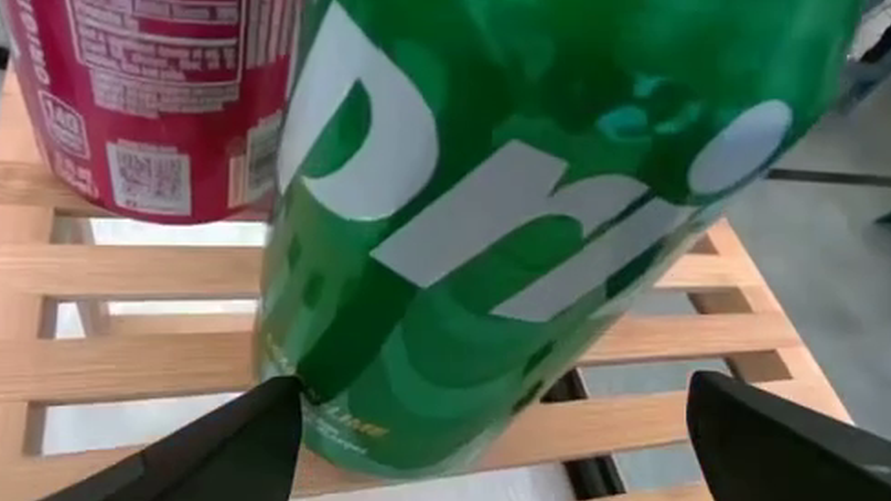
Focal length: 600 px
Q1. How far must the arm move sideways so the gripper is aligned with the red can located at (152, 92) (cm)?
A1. left 6.6 cm

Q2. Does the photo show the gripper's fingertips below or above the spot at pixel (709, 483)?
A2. above

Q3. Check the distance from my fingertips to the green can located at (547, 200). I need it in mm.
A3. 53 mm

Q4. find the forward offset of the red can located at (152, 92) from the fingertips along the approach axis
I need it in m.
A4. 0.028 m

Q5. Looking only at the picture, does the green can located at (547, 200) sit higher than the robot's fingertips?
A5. yes

